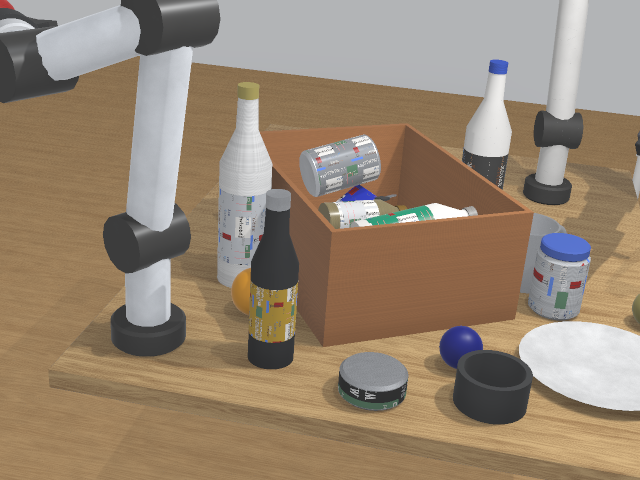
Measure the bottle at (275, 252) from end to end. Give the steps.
True span: about 23.6 cm
Opposite edges: (269, 369), (279, 189)
Apparent span = sqrt((279 - 269)^2 + (369 - 189)^2) = 180 px
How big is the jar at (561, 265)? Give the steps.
True span: about 12.7 cm
Opposite edges: (551, 319), (568, 234)
Apparent span = sqrt((568 - 551)^2 + (319 - 234)^2) = 87 px
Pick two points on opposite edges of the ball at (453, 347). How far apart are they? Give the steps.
True span: about 5.3 cm
Opposite edges: (442, 356), (475, 332)
Apparent span = sqrt((475 - 442)^2 + (356 - 332)^2) = 41 px
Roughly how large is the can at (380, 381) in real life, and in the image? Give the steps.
True span: about 8.3 cm
Opposite edges: (338, 381), (407, 381)
Apparent span = 407 - 338 = 69 px
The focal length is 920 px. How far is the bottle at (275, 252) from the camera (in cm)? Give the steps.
Distance = focal length * true span / apparent span = 920 * 23.6 / 180 = 120.6 cm
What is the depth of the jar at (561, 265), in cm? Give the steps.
Distance = focal length * true span / apparent span = 920 * 12.7 / 87 = 134.3 cm
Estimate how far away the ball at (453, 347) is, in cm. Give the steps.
Distance = focal length * true span / apparent span = 920 * 5.3 / 41 = 118.9 cm
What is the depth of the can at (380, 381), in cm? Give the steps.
Distance = focal length * true span / apparent span = 920 * 8.3 / 69 = 110.7 cm
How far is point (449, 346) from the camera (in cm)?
117.6
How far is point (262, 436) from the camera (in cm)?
250.6
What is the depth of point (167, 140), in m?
1.06
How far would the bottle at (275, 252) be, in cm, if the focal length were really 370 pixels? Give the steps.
Distance = focal length * true span / apparent span = 370 * 23.6 / 180 = 48.5 cm
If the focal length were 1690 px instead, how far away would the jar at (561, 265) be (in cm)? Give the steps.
Distance = focal length * true span / apparent span = 1690 * 12.7 / 87 = 246.7 cm
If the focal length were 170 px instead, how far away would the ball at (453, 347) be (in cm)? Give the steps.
Distance = focal length * true span / apparent span = 170 * 5.3 / 41 = 22.0 cm
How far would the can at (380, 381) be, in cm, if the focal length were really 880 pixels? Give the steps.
Distance = focal length * true span / apparent span = 880 * 8.3 / 69 = 105.9 cm
